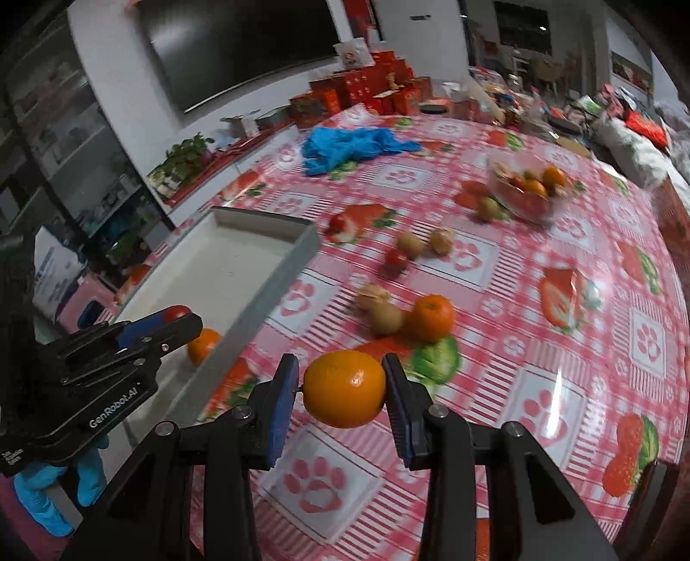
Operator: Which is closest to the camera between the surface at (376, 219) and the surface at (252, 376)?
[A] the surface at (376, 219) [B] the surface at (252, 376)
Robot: B
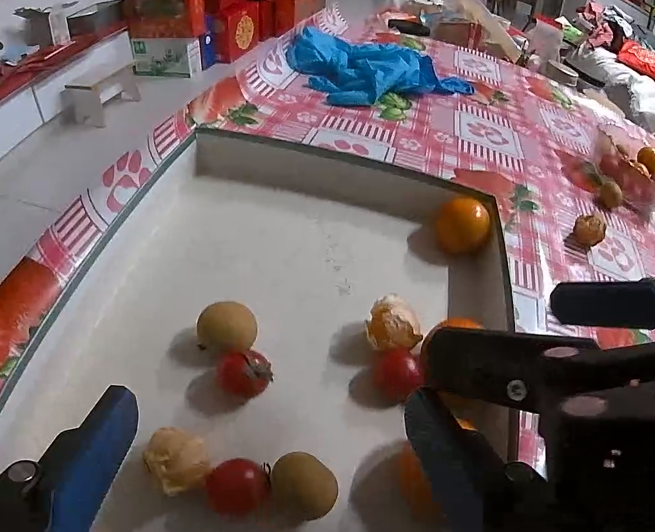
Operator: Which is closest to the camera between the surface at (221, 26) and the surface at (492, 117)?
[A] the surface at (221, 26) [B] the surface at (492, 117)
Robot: B
